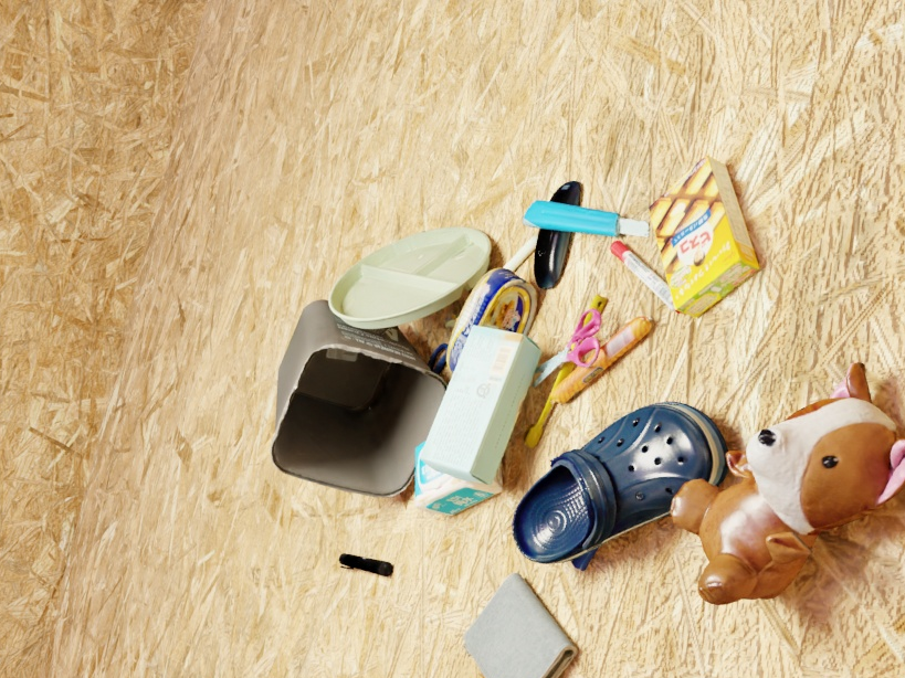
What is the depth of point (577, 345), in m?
1.117
